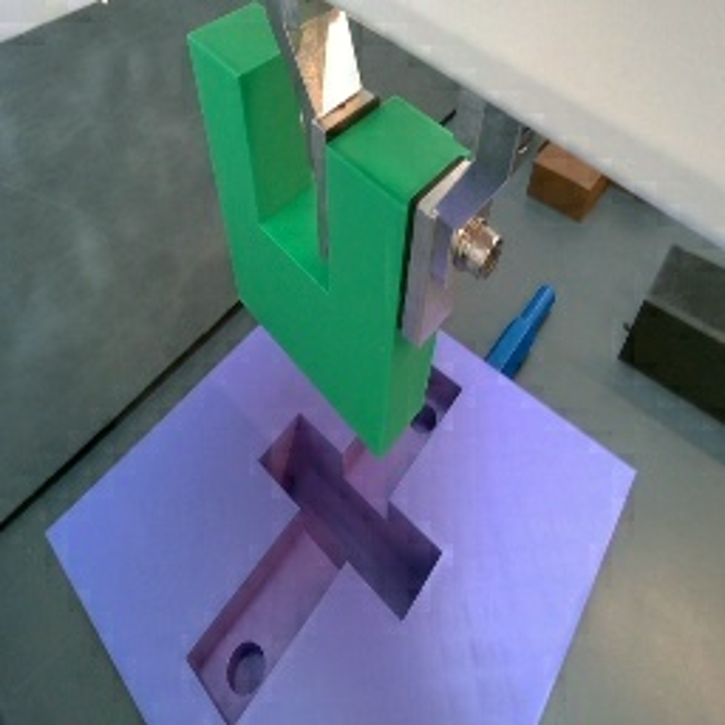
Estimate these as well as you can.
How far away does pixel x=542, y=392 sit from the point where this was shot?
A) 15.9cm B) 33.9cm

B

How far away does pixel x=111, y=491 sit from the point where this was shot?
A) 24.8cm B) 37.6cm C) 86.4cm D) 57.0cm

A

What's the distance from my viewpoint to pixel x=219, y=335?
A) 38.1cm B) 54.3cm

A

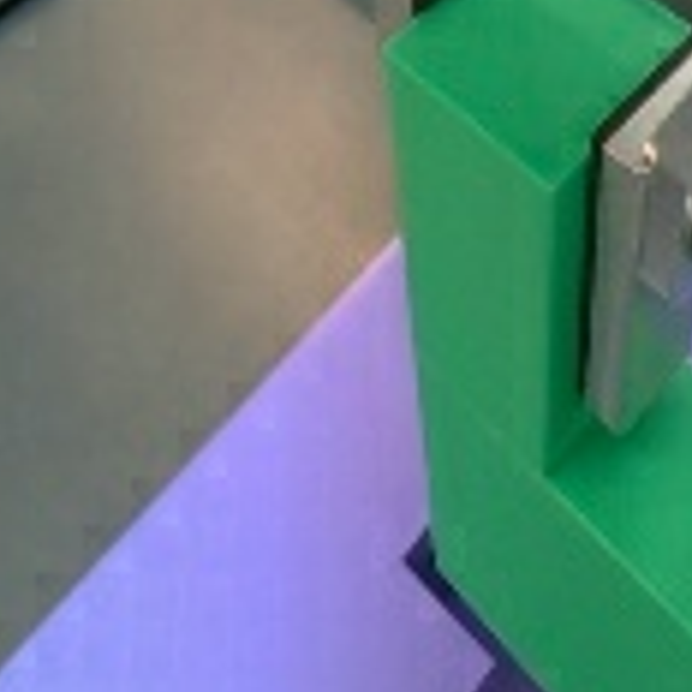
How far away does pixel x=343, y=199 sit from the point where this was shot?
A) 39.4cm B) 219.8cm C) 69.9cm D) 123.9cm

A

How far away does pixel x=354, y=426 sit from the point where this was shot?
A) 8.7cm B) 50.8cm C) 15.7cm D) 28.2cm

D

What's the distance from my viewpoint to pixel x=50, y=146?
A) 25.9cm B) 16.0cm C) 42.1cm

C

